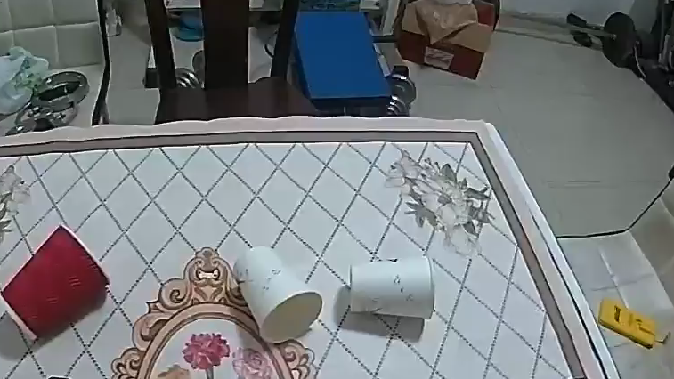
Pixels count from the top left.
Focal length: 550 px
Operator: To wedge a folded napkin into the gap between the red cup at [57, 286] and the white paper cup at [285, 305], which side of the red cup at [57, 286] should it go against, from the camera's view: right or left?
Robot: right
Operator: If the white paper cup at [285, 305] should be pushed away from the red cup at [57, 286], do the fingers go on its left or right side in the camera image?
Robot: left
